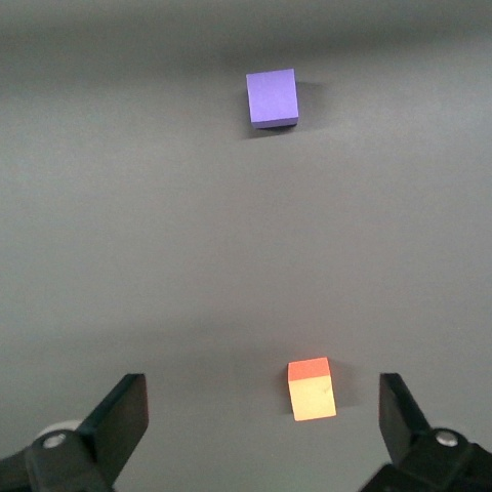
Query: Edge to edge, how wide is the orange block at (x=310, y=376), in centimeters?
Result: 5.9 cm
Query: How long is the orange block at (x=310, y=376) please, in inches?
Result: 3.3 in
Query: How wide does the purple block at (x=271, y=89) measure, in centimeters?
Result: 6.1 cm
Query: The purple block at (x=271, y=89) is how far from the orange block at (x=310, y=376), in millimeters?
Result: 400 mm
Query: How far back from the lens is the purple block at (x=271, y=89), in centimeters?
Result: 51.2 cm
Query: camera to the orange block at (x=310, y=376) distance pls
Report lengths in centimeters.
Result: 57.4 cm
